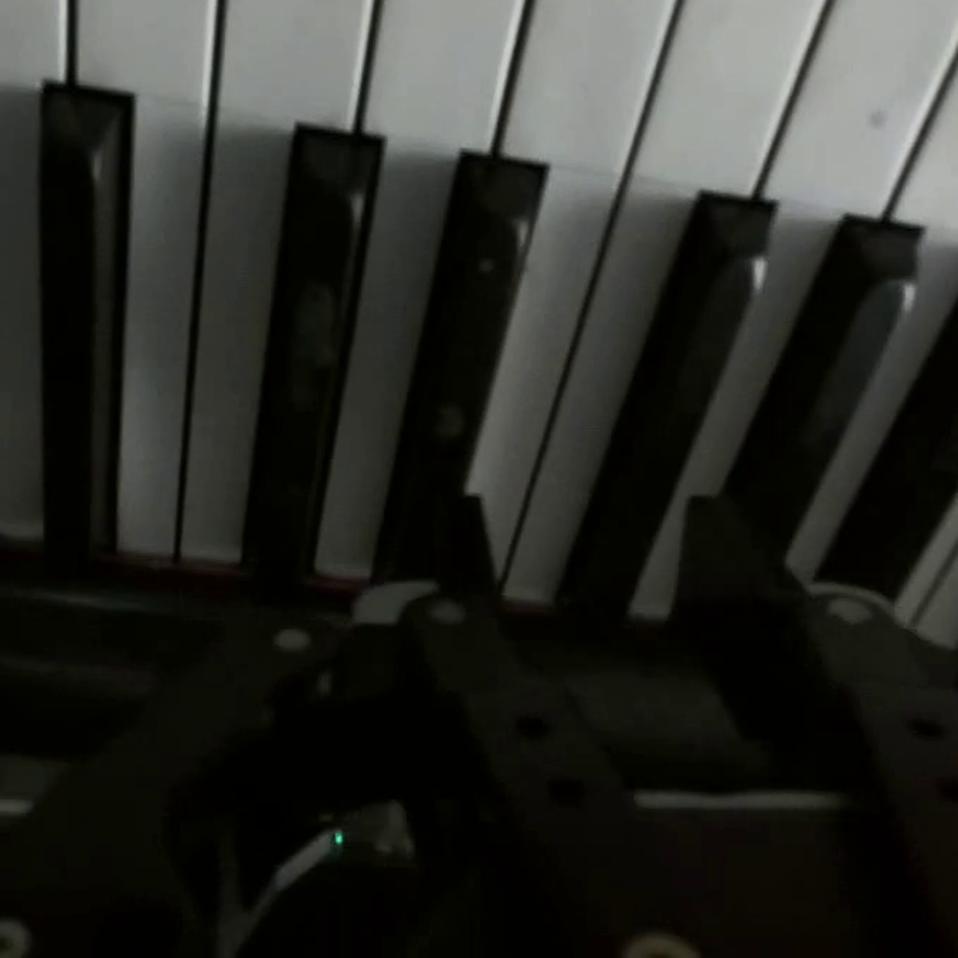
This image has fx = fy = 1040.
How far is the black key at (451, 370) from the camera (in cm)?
19.5
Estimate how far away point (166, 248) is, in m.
0.18
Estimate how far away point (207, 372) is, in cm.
19.4
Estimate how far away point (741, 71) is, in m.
0.16
